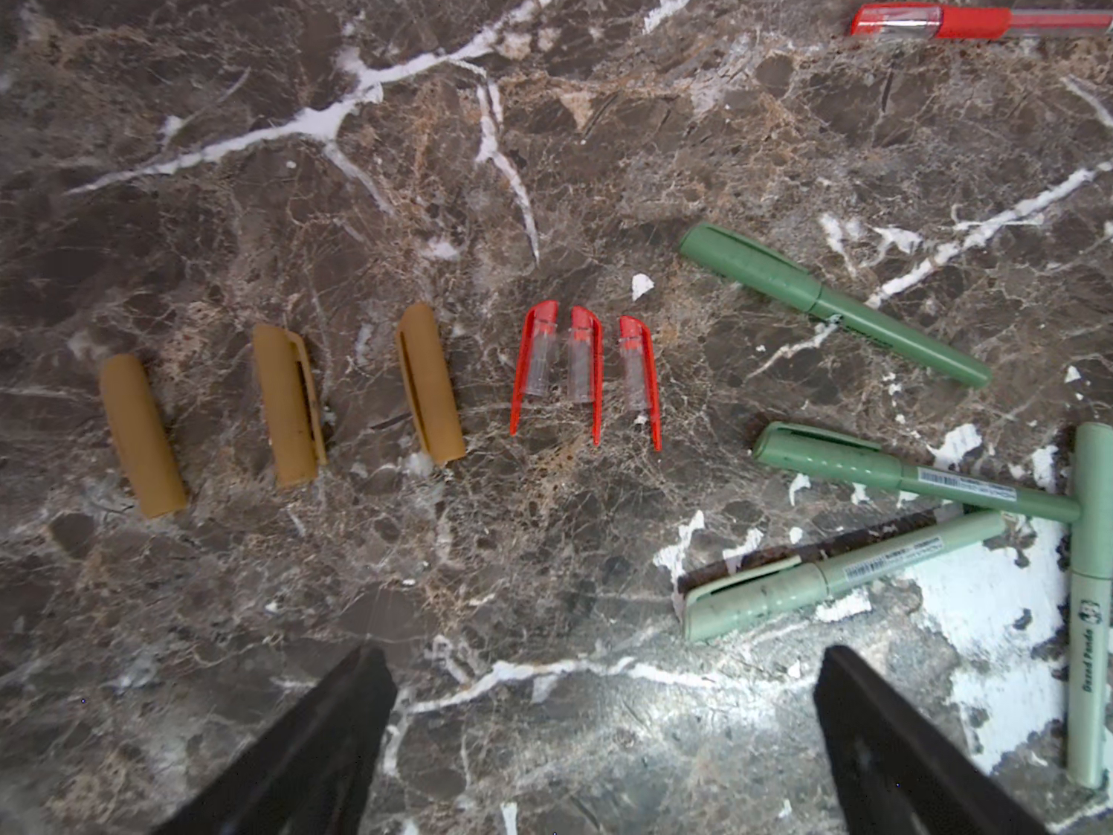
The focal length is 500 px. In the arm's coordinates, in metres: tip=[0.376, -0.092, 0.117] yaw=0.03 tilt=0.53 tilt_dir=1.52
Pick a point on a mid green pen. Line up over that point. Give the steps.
Mid green pen: pixel (718, 247)
Spot straight below the gripper: (579, 540)
Error right in the image: about 0.055 m
Error up in the image: about 0.109 m
Image right, in the arm's axes = (cos(yaw), sin(yaw)) = (cos(0.03), sin(0.03)) = (1.000, 0.030)
Image up, in the arm's axes = (-sin(yaw), cos(yaw)) = (-0.030, 1.000)
Move = error right * image right + error up * image up = 0.055 * (1.000, 0.030) + 0.109 * (-0.030, 1.000) = (0.052, 0.111) m
Goal = tip + move = (0.376, -0.092) + (0.052, 0.111) = (0.428, 0.019) m
Length of the move = sqrt(0.052^2 + 0.111^2) = 0.123 m
Lined up before the move (within 0.02 m)? 0.123 >= 0.02, so no
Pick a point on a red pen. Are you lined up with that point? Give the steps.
Red pen: pixel (887, 18)
Spot straight below the gripper: (579, 540)
Error right in the image: about 0.129 m
Error up in the image: about 0.202 m
Image right, in the arm's axes = (cos(yaw), sin(yaw)) = (cos(0.03), sin(0.03)) = (1.000, 0.030)
Image up, in the arm's axes = (-sin(yaw), cos(yaw)) = (-0.030, 1.000)
Move = error right * image right + error up * image up = 0.129 * (1.000, 0.030) + 0.202 * (-0.030, 1.000) = (0.123, 0.206) m
Goal = tip + move = (0.376, -0.092) + (0.123, 0.206) = (0.499, 0.114) m
Length of the move = sqrt(0.123^2 + 0.206^2) = 0.240 m
Lined up (within 0.02 m)? 0.240 >= 0.02, so no
